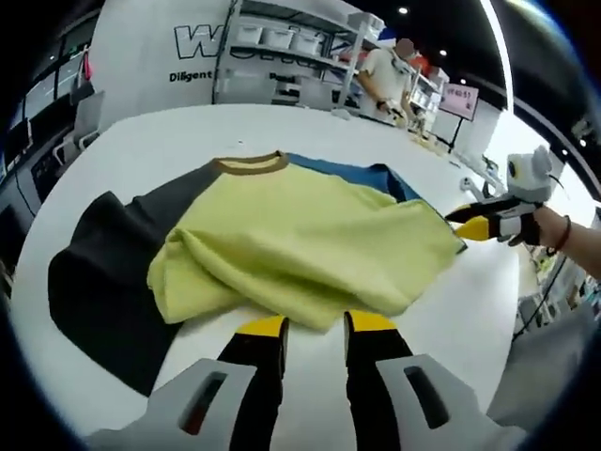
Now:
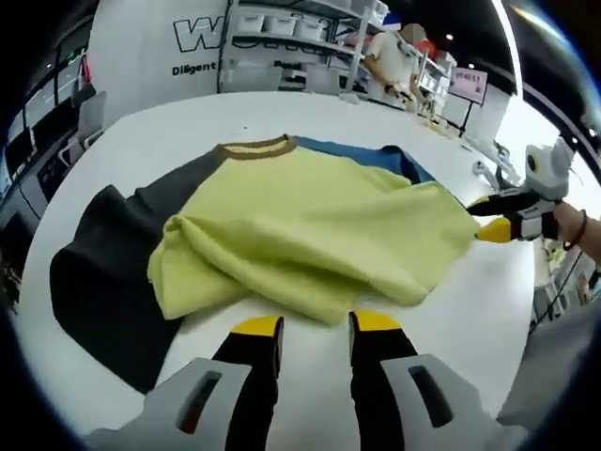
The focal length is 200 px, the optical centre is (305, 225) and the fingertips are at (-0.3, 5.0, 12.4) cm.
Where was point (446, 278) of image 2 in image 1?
[430, 289]
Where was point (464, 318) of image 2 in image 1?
[448, 325]
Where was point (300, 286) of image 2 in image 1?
[295, 297]
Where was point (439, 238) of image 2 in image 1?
[424, 252]
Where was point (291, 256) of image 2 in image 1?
[286, 268]
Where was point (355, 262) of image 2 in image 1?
[344, 276]
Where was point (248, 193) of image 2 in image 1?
[243, 208]
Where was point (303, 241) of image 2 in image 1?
[298, 256]
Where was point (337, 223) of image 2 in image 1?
[328, 238]
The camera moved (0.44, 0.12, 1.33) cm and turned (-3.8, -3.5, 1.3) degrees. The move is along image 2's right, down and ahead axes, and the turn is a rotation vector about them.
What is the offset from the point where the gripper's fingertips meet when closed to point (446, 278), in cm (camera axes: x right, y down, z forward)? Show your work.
Match in image 1: (430, 289)
Lens distortion: too large to triangulate
Depth ≈ 16.2 cm
Right of the camera ≈ 14.5 cm
Down from the camera ≈ 5.5 cm
From the fingertips = (right, down, depth) - fingertips = (14.5, 5.5, 16.2) - (-0.3, 5.0, 12.4) = (14.8, 0.5, 3.8) cm
Would closing now pinch that exact spot? no
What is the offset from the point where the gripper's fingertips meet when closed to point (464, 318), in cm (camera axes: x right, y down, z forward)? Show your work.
Match in image 1: (448, 325)
Lens distortion: too large to triangulate
Depth ≈ 13.0 cm
Right of the camera ≈ 15.3 cm
Down from the camera ≈ 8.9 cm
From the fingertips = (right, down, depth) - fingertips = (15.3, 8.9, 13.0) - (-0.3, 5.0, 12.4) = (15.6, 3.9, 0.6) cm
Would closing now pinch that exact spot? no
